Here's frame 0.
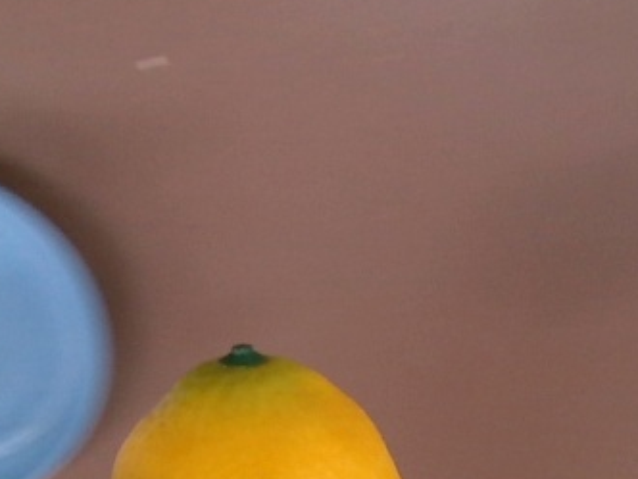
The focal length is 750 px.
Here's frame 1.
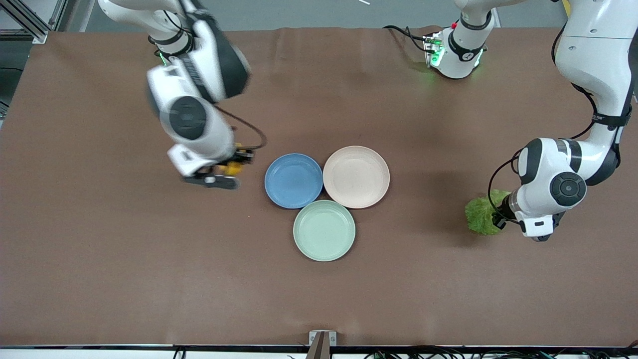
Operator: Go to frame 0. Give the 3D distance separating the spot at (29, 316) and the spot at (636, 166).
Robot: 33.3 cm
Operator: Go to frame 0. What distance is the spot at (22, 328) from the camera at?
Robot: 38.1 cm
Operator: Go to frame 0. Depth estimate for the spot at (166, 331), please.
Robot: 40.3 cm
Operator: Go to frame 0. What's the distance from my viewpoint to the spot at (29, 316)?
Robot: 38.0 cm
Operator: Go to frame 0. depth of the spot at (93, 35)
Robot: 35.6 cm
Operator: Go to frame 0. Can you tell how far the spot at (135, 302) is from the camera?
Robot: 39.6 cm
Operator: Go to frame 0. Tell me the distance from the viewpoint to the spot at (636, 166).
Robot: 40.8 cm
